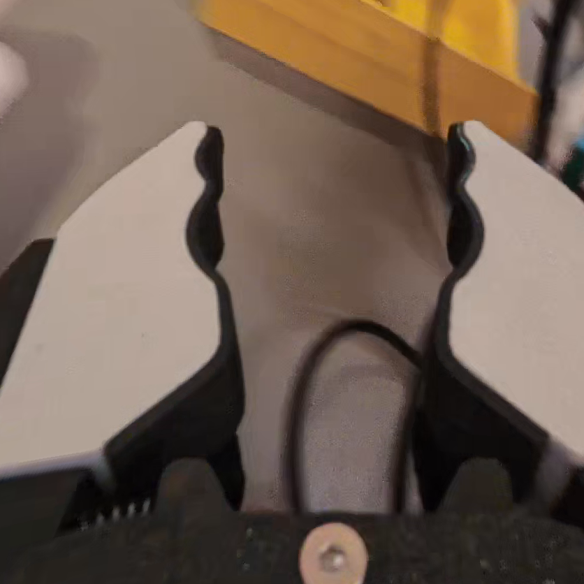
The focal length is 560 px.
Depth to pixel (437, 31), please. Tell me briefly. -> Approximately 21.7 inches.
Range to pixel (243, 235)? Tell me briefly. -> 15.2 inches, roughly.
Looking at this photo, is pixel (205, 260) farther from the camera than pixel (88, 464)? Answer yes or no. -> yes
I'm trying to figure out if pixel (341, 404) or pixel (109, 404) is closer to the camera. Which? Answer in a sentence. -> Pixel (109, 404) is closest.
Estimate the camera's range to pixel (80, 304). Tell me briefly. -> Roughly 3.3 inches.
